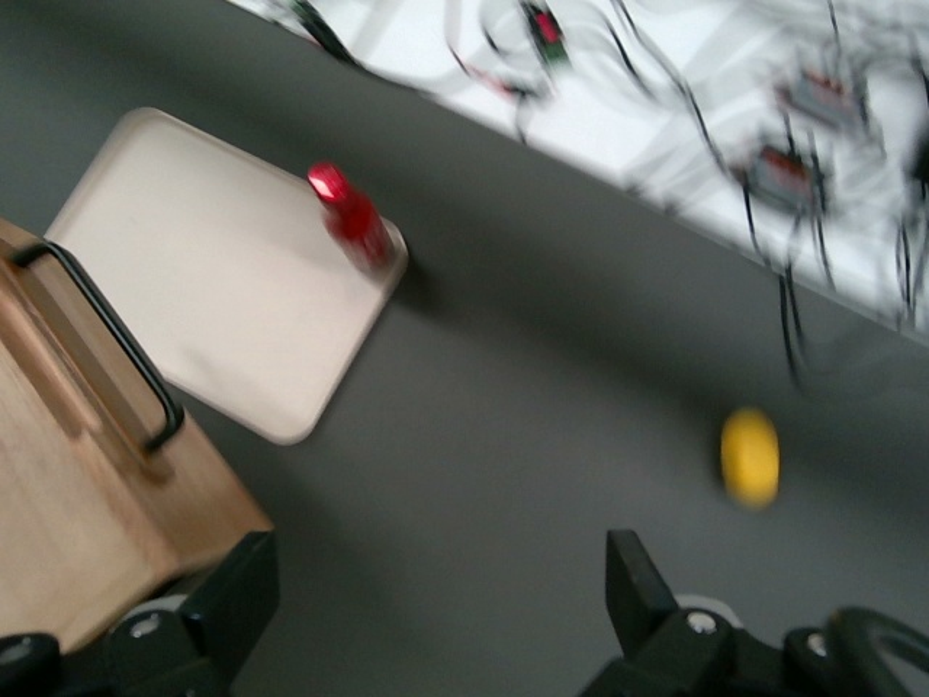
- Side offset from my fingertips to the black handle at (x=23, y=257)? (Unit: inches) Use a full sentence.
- Taken left-right from the claw, the black handle at (x=23, y=257) is located 11.2 inches to the left.
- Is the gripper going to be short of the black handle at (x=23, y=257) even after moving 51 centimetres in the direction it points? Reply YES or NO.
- NO.
